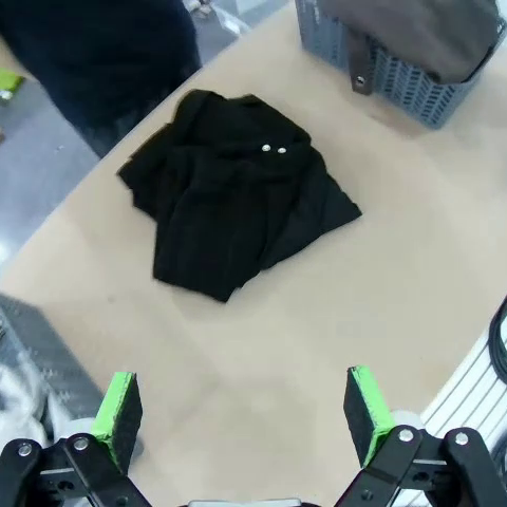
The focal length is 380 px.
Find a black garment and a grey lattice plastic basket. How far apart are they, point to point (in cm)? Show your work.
Black garment: pixel (238, 190), depth ≈ 43.9 cm
Grey lattice plastic basket: pixel (13, 327), depth ≈ 40.3 cm
Difference in the image plane ≈ 31.6 cm
Depth difference = 43.9 − 40.3 = 3.6 cm
Distance = √(difference in the image plane² + depth difference²) = √(31.6² + 3.6²) = 31.8 cm
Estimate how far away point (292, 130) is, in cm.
46.9
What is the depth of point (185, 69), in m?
0.746
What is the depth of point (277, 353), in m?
0.465
